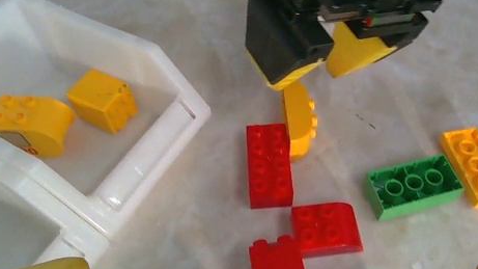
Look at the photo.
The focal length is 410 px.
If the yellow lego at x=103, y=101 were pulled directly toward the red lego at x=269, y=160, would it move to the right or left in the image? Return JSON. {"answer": "right"}
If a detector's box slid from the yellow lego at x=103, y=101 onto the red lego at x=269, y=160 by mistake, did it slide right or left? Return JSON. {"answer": "right"}
